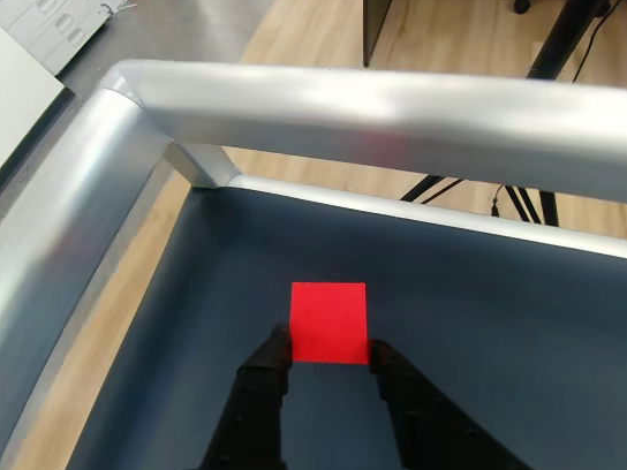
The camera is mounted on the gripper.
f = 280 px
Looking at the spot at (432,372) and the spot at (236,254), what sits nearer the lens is the spot at (432,372).
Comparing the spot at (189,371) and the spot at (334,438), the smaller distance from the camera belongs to the spot at (334,438).
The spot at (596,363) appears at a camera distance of 6.8 inches.
